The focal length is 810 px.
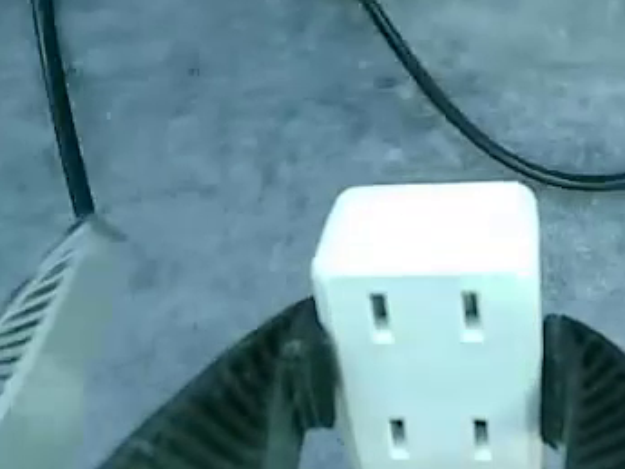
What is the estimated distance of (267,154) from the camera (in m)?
0.225

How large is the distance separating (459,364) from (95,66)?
155 mm

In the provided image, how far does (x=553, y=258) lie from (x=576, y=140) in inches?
1.25

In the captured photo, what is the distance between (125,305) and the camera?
9.69 inches

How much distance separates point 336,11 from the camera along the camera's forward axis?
0.212 m

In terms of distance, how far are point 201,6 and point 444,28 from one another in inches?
2.58

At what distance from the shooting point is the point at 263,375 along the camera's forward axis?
0.373ft

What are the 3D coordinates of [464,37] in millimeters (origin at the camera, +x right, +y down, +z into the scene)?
(39, -50, 203)

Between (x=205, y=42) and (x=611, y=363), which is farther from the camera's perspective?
(x=205, y=42)

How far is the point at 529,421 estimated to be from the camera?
121 millimetres

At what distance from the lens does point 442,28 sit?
20.4cm

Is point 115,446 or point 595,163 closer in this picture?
point 595,163

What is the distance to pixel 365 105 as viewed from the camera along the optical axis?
0.215 m

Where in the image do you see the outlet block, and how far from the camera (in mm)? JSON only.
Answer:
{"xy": [424, 375], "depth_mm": 120}

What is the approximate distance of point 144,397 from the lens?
0.250 metres

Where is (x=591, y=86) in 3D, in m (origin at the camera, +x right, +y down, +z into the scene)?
(0.070, -0.037, 0.197)

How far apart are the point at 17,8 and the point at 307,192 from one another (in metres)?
0.096

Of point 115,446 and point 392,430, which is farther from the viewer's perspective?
point 115,446
